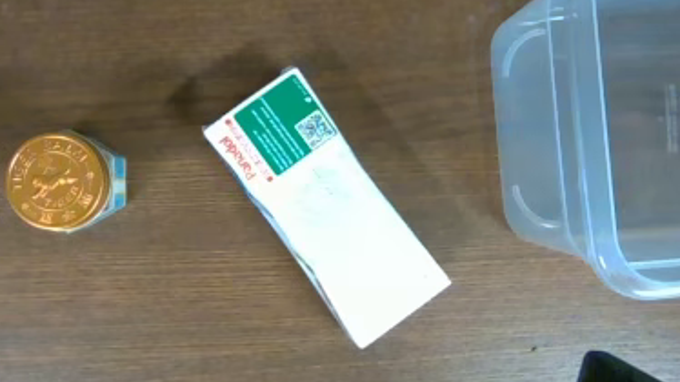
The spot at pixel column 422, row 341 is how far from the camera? Around 0.302 m
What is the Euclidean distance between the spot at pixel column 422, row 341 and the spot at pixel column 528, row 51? Around 0.148 m
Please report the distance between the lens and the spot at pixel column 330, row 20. Around 0.294 m
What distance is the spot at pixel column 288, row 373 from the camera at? Around 0.292 m
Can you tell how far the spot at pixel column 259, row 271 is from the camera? Around 0.290 m
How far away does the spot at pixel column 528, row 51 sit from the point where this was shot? Around 0.272 m
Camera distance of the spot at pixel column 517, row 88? Around 0.291 m
